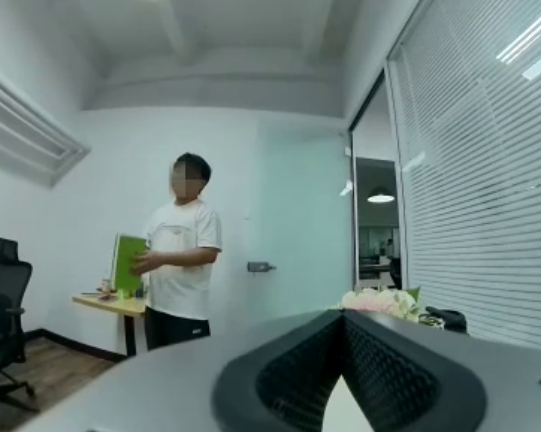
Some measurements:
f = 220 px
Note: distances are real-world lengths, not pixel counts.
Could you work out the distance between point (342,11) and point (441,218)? About 2.54 m, straight-line.
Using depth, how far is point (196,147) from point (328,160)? About 1.29 m.
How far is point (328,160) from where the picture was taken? Looks like 2.08 m.
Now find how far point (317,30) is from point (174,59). 1.80 m
